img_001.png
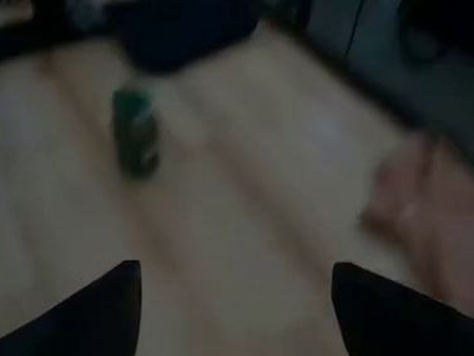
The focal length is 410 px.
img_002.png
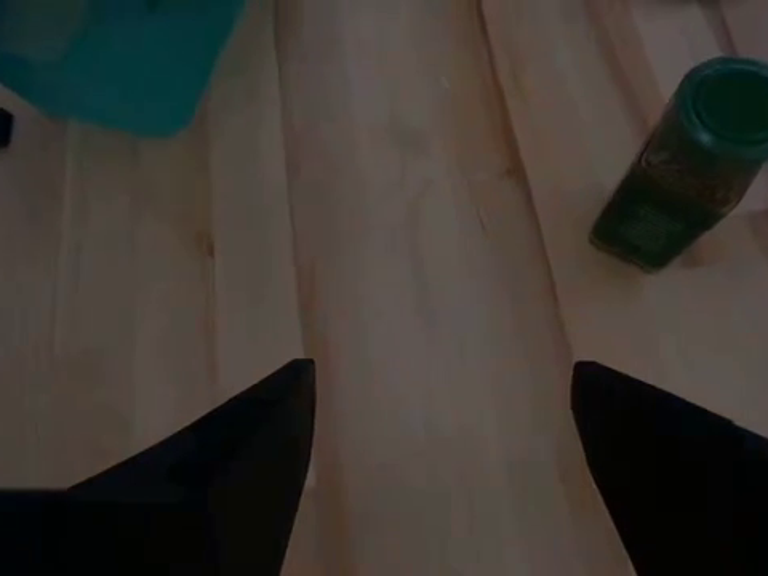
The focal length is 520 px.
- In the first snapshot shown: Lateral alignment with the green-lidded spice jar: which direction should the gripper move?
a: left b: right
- a
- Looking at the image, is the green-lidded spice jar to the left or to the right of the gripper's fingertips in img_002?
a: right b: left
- a
